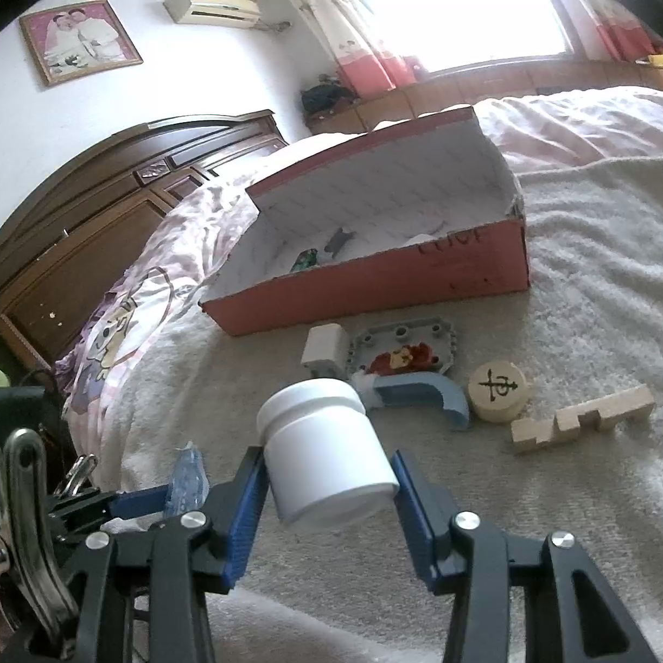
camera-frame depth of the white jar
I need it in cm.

9.1 cm.

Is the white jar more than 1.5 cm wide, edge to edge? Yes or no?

Yes.

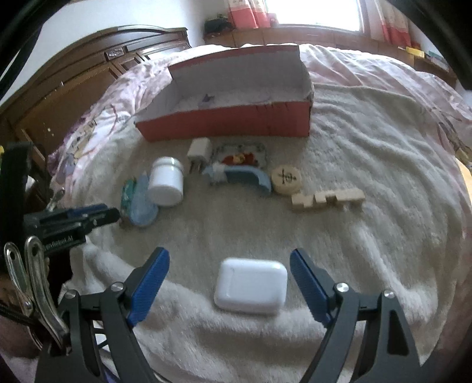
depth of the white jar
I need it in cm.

18.0 cm.

